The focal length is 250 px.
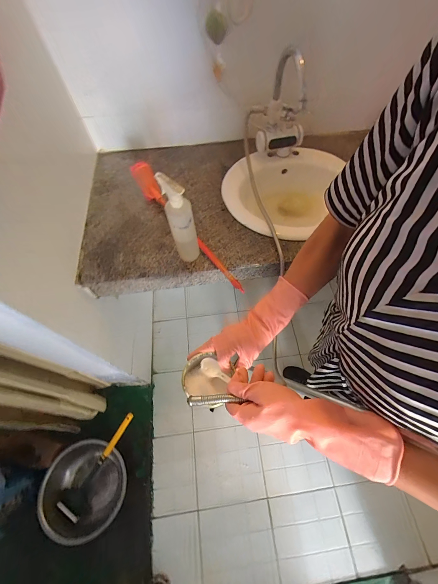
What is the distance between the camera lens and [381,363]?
0.24 m

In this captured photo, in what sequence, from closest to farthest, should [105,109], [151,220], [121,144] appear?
[151,220] < [105,109] < [121,144]

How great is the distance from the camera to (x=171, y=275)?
0.76 m

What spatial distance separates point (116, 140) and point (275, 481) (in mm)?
1642

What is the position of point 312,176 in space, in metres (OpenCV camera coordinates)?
(0.366, -0.436, 0.972)

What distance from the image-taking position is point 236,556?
936 millimetres

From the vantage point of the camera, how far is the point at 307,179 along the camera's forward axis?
969 millimetres

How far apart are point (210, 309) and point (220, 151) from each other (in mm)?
808

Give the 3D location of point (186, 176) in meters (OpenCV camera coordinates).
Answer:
(-0.112, -0.413, 0.951)

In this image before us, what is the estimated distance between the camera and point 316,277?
435mm

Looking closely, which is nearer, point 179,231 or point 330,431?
point 330,431

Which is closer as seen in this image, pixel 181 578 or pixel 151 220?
pixel 151 220

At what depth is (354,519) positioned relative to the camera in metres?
0.98

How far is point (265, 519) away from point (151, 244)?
1.20m

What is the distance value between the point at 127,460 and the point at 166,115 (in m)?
1.49

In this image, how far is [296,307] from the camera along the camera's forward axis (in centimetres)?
45.6

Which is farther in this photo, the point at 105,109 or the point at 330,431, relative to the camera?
the point at 105,109

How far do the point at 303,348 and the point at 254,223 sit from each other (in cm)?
79.5

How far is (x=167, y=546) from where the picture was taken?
1040 millimetres

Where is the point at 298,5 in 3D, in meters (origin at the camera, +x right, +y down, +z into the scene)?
(0.267, -0.930, 0.867)

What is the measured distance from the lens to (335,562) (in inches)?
35.98

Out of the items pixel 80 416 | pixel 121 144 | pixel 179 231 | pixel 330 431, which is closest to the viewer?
pixel 330 431

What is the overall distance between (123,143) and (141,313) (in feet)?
2.80
